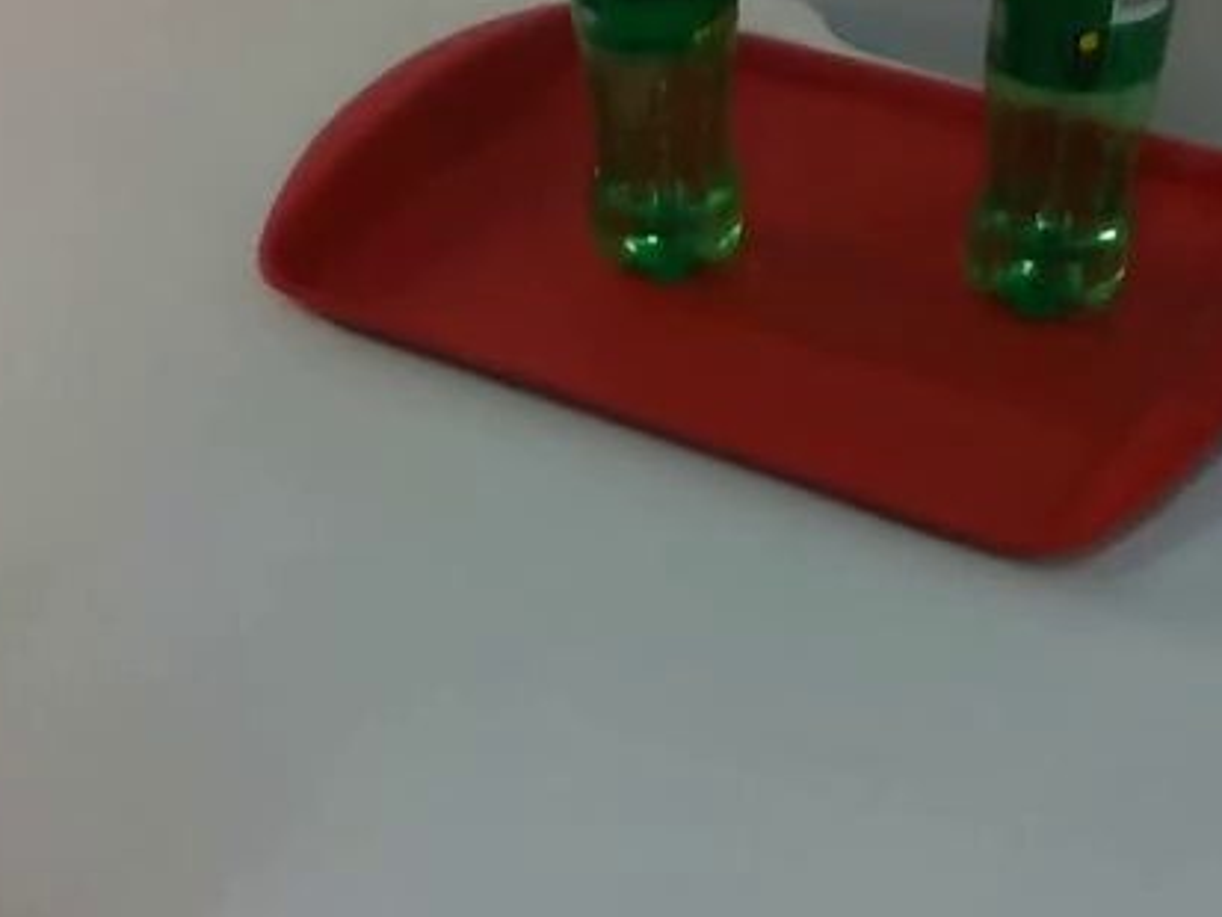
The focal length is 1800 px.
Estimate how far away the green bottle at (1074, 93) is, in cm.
60.7
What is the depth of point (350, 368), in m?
0.666
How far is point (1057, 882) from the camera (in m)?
0.494
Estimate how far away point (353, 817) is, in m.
0.517
